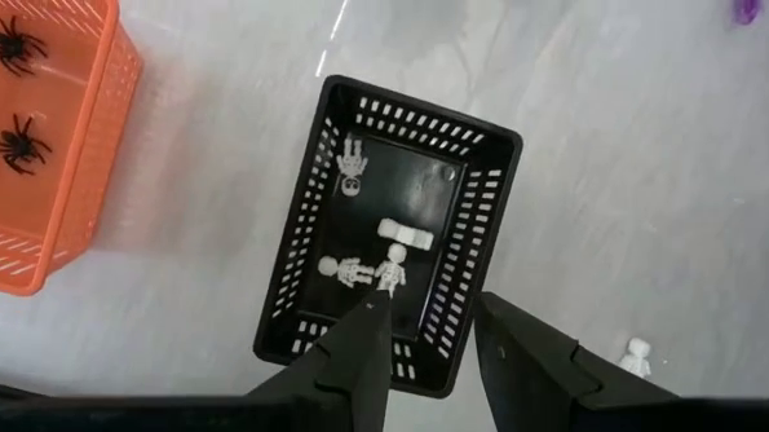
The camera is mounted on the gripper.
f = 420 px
Question: Does moving the white skeleton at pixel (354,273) leftward, as the camera sees it, eat into the gap between it and the black spider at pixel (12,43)?
Answer: yes

Question: To decrease the gap between the white skeleton and the black spider by moving only the white skeleton, do I sweep it right or left in the image?
Answer: left

Question: Scanning the photo bottom row first and moving up, which gets encountered later, the black spider or the white skeleton?
Answer: the black spider

